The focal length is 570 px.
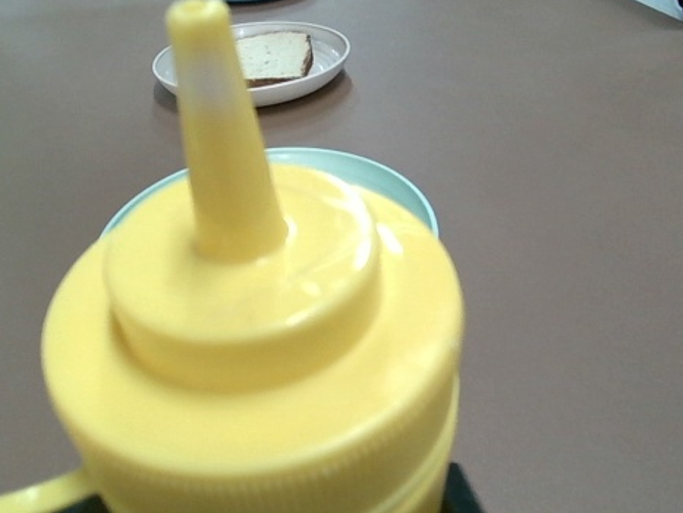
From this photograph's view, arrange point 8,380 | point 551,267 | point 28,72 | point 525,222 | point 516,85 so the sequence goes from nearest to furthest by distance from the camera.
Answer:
point 8,380, point 551,267, point 525,222, point 516,85, point 28,72

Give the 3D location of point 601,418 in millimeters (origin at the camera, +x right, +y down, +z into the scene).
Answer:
(116, 72, 254)

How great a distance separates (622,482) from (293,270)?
0.214m

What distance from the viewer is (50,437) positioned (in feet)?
0.844

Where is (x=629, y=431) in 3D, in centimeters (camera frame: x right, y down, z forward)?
(12.5, 7.6, 24.8)

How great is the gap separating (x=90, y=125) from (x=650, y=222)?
0.469 m

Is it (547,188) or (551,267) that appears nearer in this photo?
(551,267)

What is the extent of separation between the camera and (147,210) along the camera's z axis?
86mm

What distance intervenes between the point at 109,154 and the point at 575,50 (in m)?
0.478

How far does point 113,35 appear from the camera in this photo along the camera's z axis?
730 mm

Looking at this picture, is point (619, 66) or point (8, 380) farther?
point (619, 66)

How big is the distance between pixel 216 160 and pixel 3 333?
30.4cm

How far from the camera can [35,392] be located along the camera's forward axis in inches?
10.94

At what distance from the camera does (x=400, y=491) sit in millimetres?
86

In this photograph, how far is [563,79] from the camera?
1.792 feet

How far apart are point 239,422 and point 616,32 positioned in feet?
2.296

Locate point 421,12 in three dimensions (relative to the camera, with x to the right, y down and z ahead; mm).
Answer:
(102, -312, 736)

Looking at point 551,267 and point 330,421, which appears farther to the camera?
point 551,267

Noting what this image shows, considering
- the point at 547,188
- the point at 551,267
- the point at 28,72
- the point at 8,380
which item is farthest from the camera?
the point at 28,72

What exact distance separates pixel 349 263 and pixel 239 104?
0.025 meters

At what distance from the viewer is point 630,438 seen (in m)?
0.245

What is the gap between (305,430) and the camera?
73 mm

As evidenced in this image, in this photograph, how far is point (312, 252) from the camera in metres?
0.079
